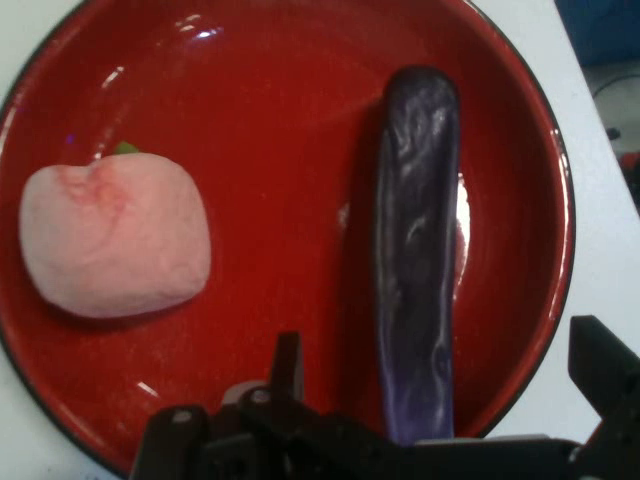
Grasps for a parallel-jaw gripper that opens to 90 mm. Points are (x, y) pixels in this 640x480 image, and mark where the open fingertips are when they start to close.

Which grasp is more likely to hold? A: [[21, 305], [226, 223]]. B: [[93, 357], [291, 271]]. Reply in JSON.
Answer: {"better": "A", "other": "misses"}

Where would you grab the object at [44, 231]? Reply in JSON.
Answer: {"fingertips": [[2, 262], [225, 221]]}

